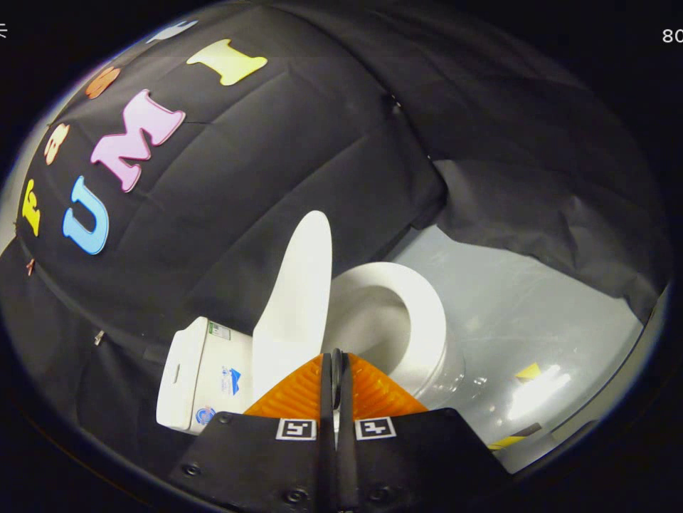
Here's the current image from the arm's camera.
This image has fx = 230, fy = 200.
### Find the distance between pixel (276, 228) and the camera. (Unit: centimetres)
~83.8 cm

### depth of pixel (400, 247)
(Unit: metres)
~1.357 m

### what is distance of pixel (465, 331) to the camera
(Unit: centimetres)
~76.0 cm

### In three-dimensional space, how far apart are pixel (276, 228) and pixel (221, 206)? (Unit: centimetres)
~23.2 cm

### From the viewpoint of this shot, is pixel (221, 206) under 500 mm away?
no

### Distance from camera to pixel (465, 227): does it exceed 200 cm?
no

